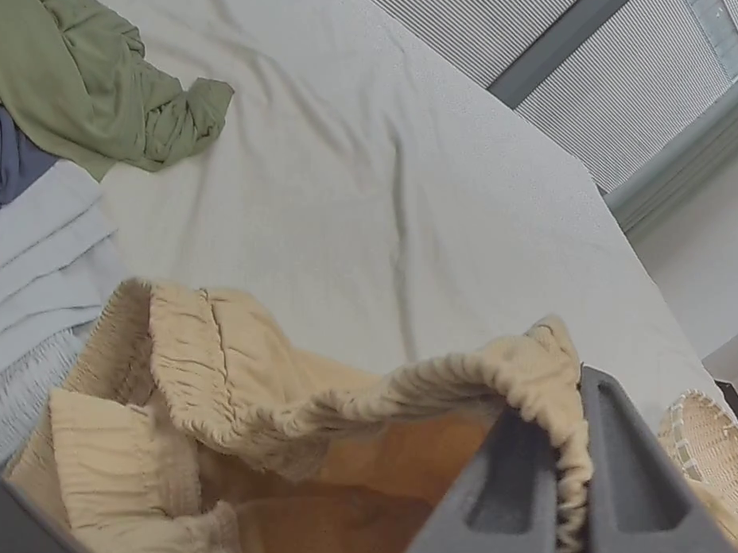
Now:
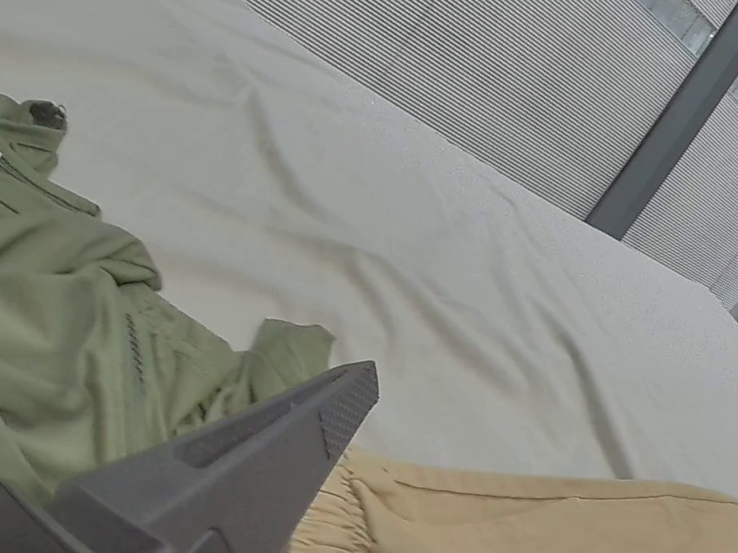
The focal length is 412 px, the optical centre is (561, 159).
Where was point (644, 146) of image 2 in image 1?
[553, 27]
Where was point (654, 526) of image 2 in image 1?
[405, 248]
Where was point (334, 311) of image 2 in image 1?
[238, 81]
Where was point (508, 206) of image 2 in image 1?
[400, 52]
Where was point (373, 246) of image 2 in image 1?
[272, 54]
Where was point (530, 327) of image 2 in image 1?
[373, 126]
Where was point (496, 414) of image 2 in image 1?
[323, 158]
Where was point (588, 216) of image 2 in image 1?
[493, 81]
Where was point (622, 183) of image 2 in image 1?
[527, 56]
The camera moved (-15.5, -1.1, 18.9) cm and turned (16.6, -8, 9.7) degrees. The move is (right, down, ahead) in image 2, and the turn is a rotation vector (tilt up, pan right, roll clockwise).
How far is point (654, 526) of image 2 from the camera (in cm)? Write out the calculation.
In image 1: (405, 248)
Lens distortion: too large to triangulate
Depth ≈ 23.1 cm
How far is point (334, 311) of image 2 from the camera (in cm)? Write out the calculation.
In image 1: (238, 81)
Lens distortion: too large to triangulate
Depth ≈ 24.7 cm
